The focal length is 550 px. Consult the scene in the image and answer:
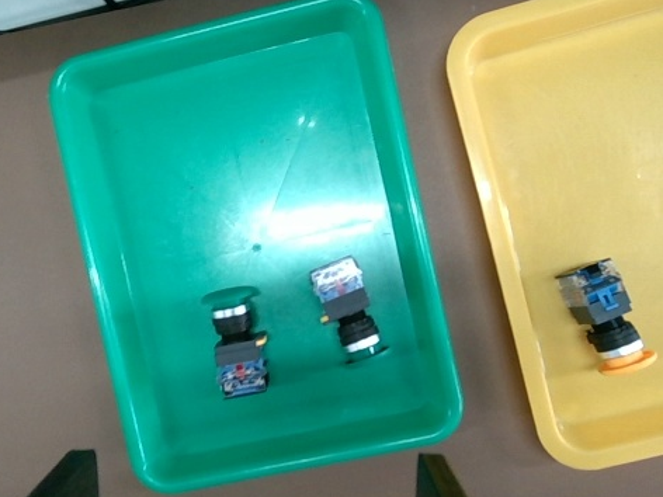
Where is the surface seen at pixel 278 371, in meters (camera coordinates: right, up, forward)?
(-0.042, -0.096, 0.420)

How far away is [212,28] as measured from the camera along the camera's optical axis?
397 mm

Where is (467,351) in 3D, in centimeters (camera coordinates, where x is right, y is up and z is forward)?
(10.3, -7.9, 41.8)

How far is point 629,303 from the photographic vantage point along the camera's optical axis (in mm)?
381

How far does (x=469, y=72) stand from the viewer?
39.6 centimetres

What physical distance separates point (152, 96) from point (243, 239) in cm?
13.3

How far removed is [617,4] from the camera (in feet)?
1.310

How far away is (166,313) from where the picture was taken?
0.419 m

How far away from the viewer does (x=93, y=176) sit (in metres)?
0.411

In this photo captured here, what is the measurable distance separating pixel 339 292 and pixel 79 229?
200 millimetres

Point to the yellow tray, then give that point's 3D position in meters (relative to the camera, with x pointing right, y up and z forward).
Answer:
(492, 170), at (0.112, 0.055, 0.392)

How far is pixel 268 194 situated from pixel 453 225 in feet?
0.466

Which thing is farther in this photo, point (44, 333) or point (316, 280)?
point (44, 333)

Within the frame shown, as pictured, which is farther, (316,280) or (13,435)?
(13,435)

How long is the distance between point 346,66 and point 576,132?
0.179m

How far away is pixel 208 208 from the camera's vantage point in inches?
16.52

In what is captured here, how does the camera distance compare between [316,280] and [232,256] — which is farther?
[232,256]

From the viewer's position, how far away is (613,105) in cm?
41.8
